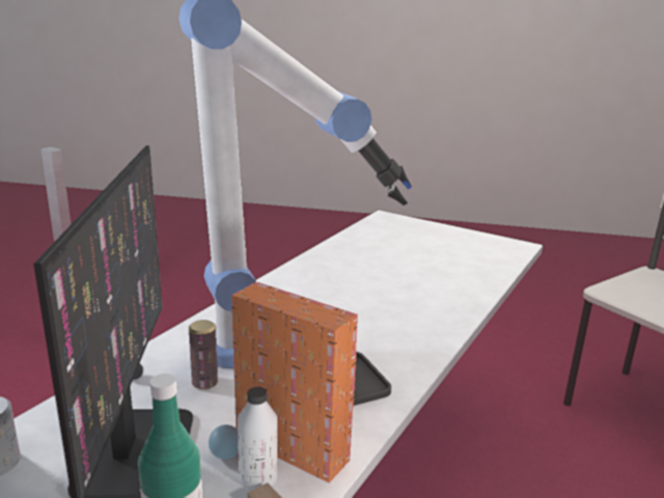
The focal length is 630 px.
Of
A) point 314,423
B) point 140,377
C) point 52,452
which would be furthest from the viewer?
point 140,377

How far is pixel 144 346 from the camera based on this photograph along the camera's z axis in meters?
1.110

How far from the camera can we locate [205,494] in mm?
984

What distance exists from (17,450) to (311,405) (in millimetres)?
494

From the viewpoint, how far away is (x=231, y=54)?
44.22 inches

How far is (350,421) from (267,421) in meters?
0.147

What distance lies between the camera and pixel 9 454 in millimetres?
1006

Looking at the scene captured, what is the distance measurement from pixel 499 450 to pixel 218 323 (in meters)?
1.193

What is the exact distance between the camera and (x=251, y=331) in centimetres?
100.4

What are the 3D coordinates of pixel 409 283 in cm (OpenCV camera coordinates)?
(21.4, 9.6, 173.2)

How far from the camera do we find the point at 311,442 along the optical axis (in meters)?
1.007

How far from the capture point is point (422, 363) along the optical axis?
4.450 ft

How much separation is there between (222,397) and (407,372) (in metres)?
0.387

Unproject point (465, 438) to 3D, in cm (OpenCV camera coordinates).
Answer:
(44.8, 63.7, 210.2)

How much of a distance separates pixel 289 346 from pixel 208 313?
0.615 metres

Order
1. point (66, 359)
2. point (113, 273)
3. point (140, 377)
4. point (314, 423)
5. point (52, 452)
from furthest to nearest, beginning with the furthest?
point (140, 377), point (52, 452), point (314, 423), point (113, 273), point (66, 359)

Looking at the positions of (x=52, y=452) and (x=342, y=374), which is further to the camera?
(x=52, y=452)

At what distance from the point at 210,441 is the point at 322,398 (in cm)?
22.2

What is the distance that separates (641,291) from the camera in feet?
7.036

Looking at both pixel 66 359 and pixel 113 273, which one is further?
pixel 113 273

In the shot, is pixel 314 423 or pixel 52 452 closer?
pixel 314 423

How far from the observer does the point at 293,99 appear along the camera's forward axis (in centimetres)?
122.6

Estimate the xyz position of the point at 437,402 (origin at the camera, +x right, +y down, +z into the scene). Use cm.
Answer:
(38.5, 56.0, 228.6)
